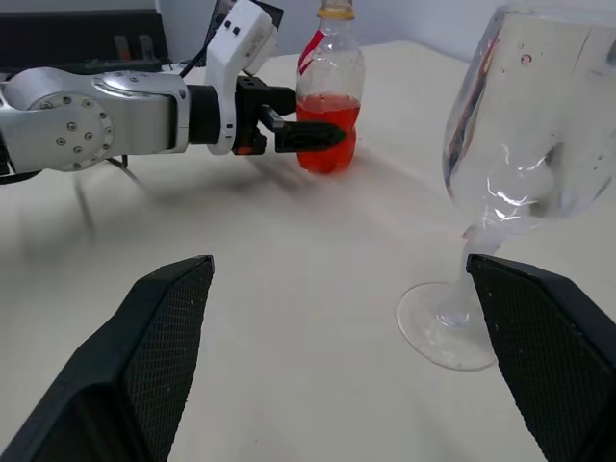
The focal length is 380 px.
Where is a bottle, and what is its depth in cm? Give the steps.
Location: (330, 69)
Edge pixels: (298, 84), (362, 88)
Apparent size = √((362 - 298)² + (88 - 84)²) = 64 px
True size ≈ 5.8 cm
Distance from the camera = focal length × true size / apparent size = 380 × 5.8 / 64 = 34.4 cm
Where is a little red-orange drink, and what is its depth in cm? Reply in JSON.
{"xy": [339, 110], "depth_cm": 33.4}
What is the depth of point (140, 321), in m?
0.065
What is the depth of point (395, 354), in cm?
22.5
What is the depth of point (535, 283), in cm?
7.6
